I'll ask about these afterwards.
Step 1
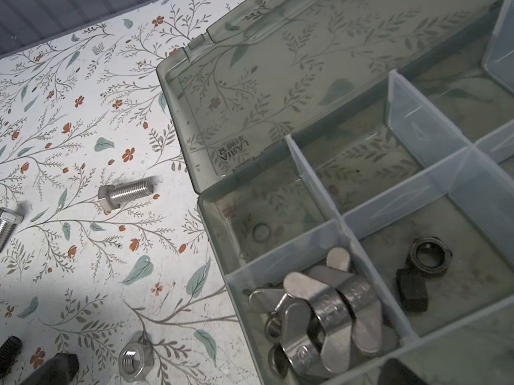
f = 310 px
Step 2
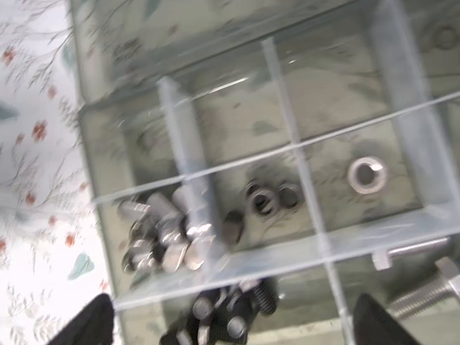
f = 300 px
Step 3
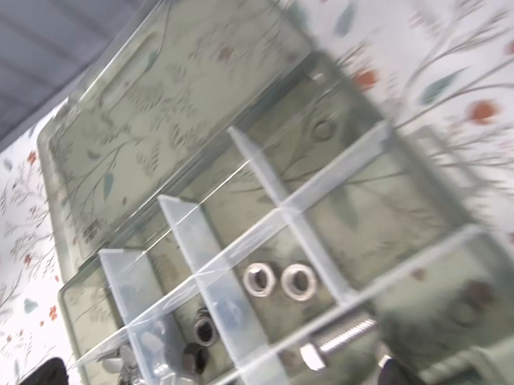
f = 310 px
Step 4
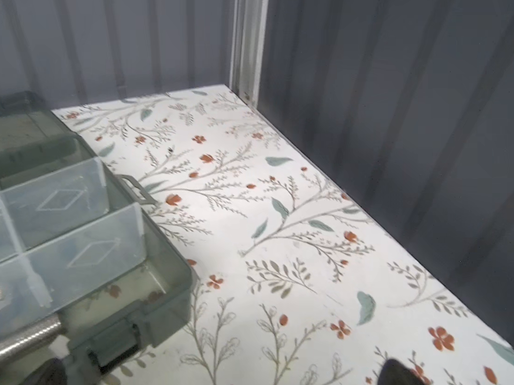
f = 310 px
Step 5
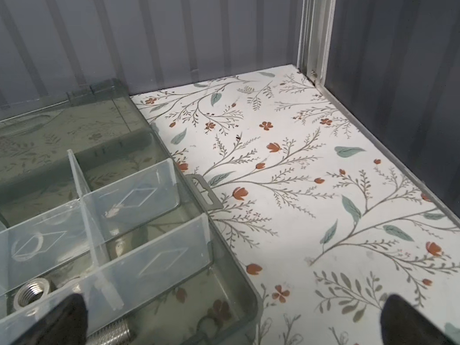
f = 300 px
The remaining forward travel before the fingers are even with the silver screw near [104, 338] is 56 millimetres.
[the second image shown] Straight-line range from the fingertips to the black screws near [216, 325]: 143 millimetres.
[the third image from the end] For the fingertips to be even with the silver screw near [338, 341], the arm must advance 81 millimetres.
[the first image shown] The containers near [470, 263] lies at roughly 186 millimetres from the camera.
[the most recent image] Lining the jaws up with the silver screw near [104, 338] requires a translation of 82 millimetres left and 104 millimetres down.
